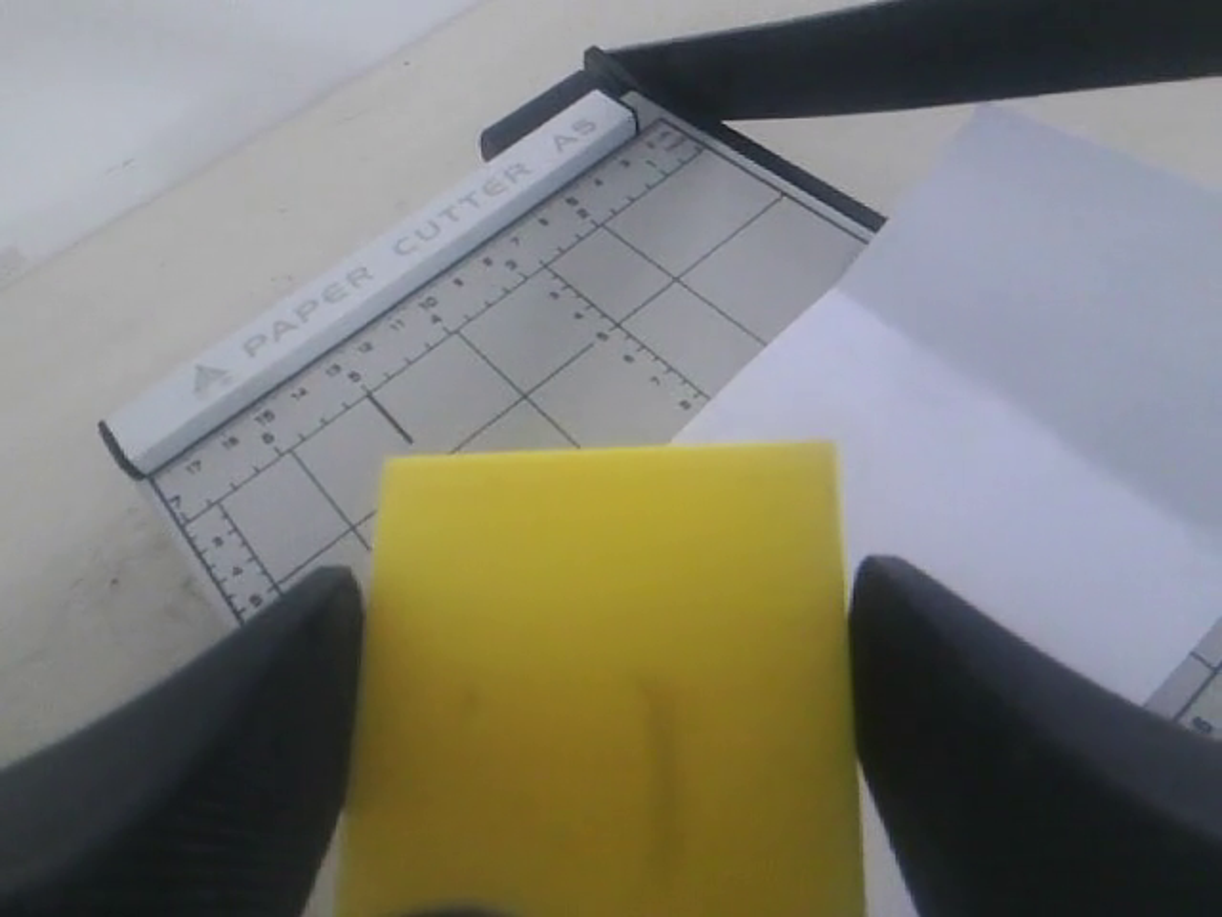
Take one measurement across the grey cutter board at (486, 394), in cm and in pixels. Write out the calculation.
Real span: about 17.7 cm
Endpoints: (217, 607), (769, 172)
Span in pixels = sqrt((769 - 217)^2 + (607 - 172)^2) = 703 px
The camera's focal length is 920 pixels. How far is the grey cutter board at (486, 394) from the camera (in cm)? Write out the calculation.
Distance from the camera = focal length * real span / span in pixels = 920 * 17.7 / 703 = 23.2 cm
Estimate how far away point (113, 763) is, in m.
0.077
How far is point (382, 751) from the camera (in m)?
0.111
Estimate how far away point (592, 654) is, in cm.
11.0
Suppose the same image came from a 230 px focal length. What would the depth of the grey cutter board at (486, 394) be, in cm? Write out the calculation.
Distance from the camera = focal length * real span / span in pixels = 230 * 17.7 / 703 = 5.8 cm
